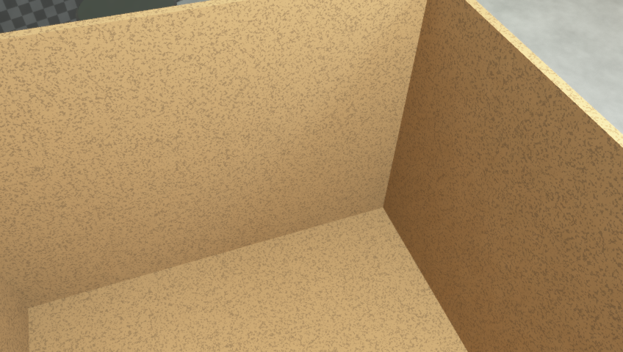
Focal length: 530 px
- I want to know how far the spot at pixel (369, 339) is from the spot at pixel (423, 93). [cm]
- It's about 18 centimetres.
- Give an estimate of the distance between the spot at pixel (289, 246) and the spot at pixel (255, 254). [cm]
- roughly 3 centimetres
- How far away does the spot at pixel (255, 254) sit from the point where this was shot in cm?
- Depth: 42 centimetres.
